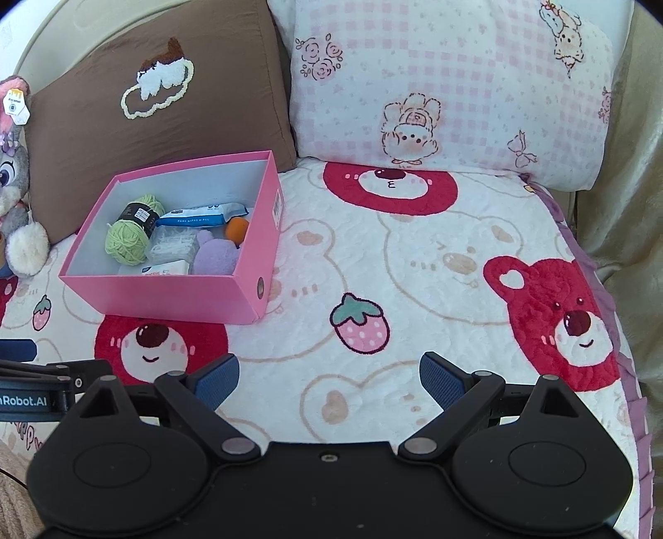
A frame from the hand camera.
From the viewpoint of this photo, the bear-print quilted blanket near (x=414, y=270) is 39cm away.
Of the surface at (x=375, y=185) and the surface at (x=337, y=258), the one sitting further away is the surface at (x=375, y=185).
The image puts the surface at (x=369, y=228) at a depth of 43cm.
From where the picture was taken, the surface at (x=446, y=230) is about 42cm away.
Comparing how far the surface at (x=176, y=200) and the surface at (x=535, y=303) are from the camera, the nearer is the surface at (x=535, y=303).
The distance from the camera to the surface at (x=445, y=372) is 11cm.
